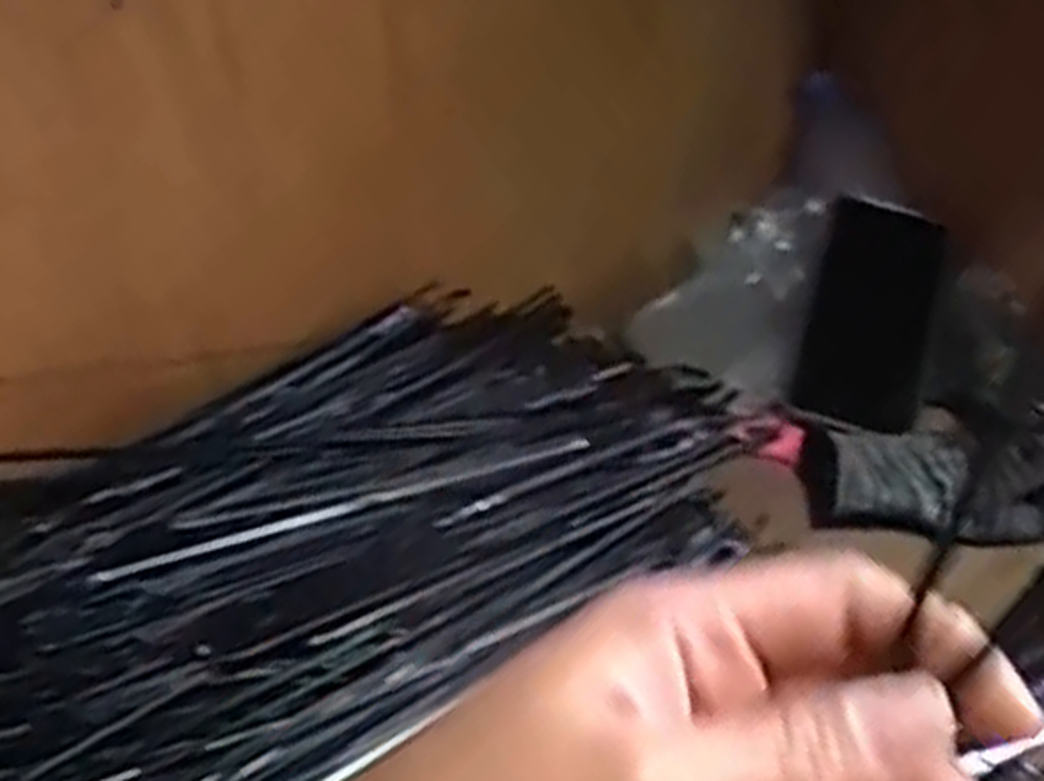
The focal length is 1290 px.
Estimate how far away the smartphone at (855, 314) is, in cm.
73.3
